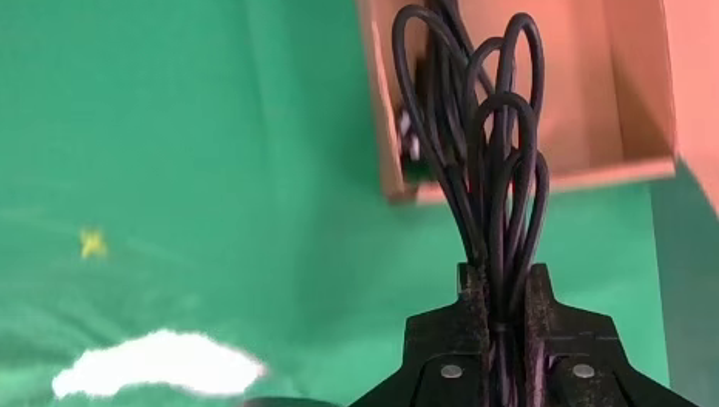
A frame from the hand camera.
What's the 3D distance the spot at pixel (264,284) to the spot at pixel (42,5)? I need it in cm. 17.7 centimeters
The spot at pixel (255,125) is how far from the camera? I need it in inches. 15.4 inches
